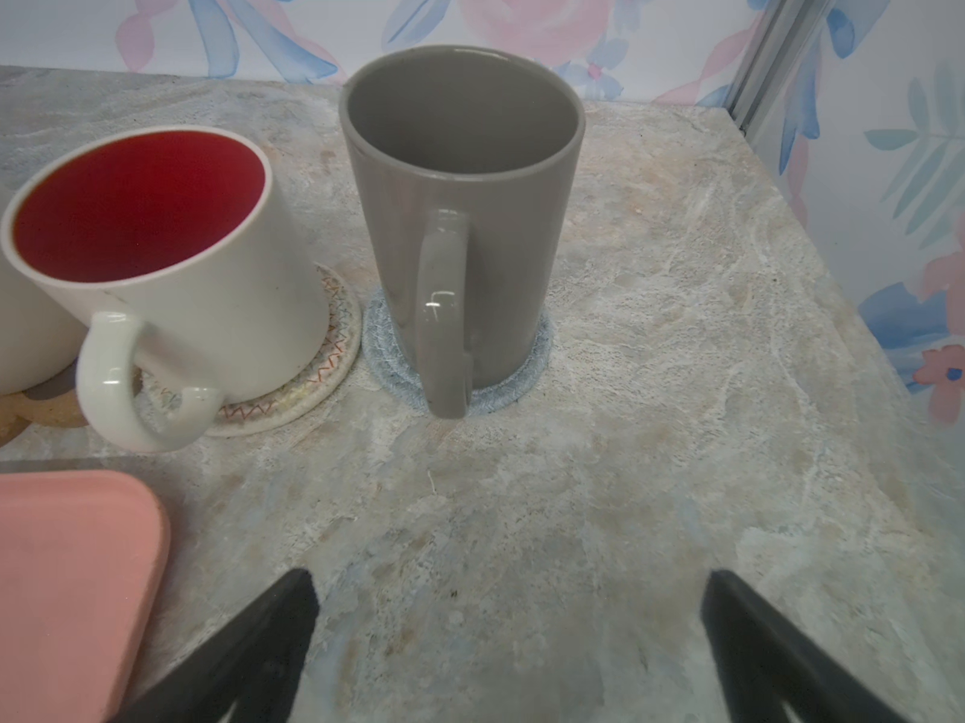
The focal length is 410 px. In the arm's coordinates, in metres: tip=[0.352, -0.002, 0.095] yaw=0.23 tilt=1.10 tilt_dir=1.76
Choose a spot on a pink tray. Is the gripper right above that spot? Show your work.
Pink tray: pixel (43, 564)
Spot straight below the gripper: (498, 631)
Gap right in the picture ≈ -0.180 m
Gap up in the picture ≈ 0.017 m
Picture right, in the arm's axes = (cos(yaw), sin(yaw)) = (cos(0.23), sin(0.23)) = (0.974, 0.228)
Picture up, in the arm's axes = (-sin(yaw), cos(yaw)) = (-0.228, 0.974)
Move = gap right * picture right + gap up * picture up = -0.180 * (0.974, 0.228) + 0.017 * (-0.228, 0.974) = (-0.179, -0.024) m
New position = tip + move = (0.352, -0.002) + (-0.179, -0.024) = (0.173, -0.026) m
Distance to move = sqrt((-0.179)^2 + (-0.024)^2) = 0.181 m
Lined up (within 0.02 m)? 0.181 >= 0.02, so no
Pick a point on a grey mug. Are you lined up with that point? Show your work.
Grey mug: pixel (506, 250)
Spot straight below the gripper: (498, 631)
Gap right in the picture ≈ -0.006 m
Gap up in the picture ≈ 0.095 m
Picture right, in the arm's axes = (cos(yaw), sin(yaw)) = (cos(0.23), sin(0.23)) = (0.974, 0.228)
Picture up, in the arm's axes = (-sin(yaw), cos(yaw)) = (-0.228, 0.974)
Move = gap right * picture right + gap up * picture up = -0.006 * (0.974, 0.228) + 0.095 * (-0.228, 0.974) = (-0.028, 0.091) m
New position = tip + move = (0.352, -0.002) + (-0.028, 0.091) = (0.324, 0.089) m
Distance to move = sqrt((-0.028)^2 + 0.091^2) = 0.095 m
Lined up (within 0.02 m)? 0.095 >= 0.02, so no
